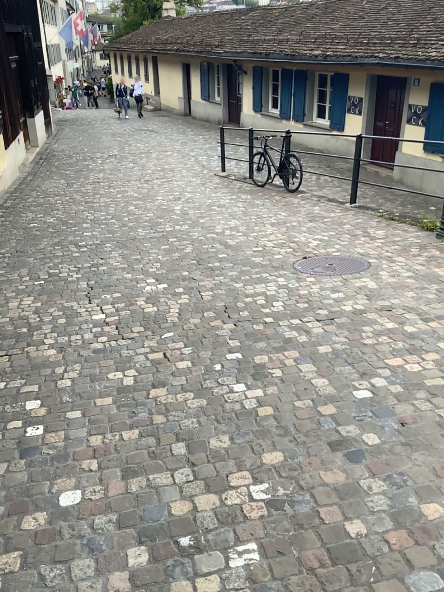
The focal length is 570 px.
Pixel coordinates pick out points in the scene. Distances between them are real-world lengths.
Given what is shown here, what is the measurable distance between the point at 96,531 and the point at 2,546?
0.33 meters

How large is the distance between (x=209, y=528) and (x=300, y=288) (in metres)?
2.92

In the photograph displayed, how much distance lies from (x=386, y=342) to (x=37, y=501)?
91.0 inches

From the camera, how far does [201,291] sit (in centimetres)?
482

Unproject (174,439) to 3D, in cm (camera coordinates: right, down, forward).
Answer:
(-23, 69, 274)

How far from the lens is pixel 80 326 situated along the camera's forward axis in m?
4.21

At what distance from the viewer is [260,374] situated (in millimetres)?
3354

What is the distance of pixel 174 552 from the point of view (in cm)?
202

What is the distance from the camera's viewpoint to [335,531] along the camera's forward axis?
6.76 feet

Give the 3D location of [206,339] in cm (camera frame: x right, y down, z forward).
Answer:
(-10, 30, 390)

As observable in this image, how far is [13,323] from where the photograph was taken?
4.30 meters

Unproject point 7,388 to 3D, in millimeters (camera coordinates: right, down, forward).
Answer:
(-1249, 538, 3359)

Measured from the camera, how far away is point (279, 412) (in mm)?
2919

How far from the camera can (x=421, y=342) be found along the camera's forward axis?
142 inches

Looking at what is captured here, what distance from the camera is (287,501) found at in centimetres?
224

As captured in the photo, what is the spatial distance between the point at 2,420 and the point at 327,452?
1.69 metres
